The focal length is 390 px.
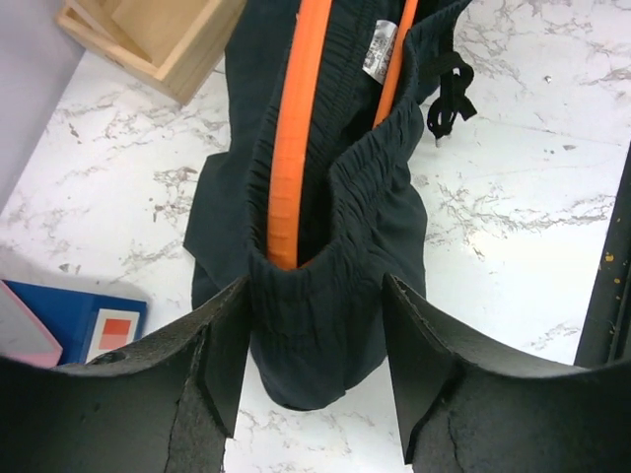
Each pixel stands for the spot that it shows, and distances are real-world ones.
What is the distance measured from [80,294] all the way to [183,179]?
17.1cm

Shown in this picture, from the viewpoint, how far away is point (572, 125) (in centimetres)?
36.5

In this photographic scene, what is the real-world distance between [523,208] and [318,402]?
28.9cm

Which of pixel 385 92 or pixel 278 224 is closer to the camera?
pixel 278 224

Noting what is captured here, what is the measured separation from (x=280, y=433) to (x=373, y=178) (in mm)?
292

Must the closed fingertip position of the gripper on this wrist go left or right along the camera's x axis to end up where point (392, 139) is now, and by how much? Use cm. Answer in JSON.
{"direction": "right", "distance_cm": 3.4}

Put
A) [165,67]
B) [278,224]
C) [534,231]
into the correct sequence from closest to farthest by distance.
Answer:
1. [278,224]
2. [534,231]
3. [165,67]

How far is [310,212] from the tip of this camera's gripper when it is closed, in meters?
0.03

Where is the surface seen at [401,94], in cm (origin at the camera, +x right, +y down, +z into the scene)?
(4.0, -7.2, 19.1)

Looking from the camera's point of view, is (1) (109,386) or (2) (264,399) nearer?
(1) (109,386)

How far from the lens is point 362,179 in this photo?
16.6cm

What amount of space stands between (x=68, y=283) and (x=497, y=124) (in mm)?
524

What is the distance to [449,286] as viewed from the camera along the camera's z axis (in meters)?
0.36

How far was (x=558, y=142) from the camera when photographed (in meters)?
0.36

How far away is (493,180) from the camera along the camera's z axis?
1.217 ft

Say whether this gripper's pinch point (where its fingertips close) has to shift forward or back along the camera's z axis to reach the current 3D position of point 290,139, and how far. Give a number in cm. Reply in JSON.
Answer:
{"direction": "back", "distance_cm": 2.1}

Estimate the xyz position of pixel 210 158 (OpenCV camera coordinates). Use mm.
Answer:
(-127, -91, 441)

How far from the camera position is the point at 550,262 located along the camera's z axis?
34.1 cm

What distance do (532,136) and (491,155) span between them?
1.67 inches

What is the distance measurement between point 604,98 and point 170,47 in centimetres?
51.6

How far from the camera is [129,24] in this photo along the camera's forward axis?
552 millimetres

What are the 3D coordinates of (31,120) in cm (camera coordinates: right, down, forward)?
(-41.4, -16.7, 54.5)

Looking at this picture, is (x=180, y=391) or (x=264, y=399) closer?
(x=180, y=391)

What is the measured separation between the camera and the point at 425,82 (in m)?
0.22

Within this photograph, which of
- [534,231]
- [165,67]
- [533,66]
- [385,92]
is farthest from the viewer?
[165,67]

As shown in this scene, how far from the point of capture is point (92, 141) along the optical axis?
52.2cm

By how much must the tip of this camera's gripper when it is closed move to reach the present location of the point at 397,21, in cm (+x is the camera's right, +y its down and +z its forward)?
(4.2, -13.4, 5.4)
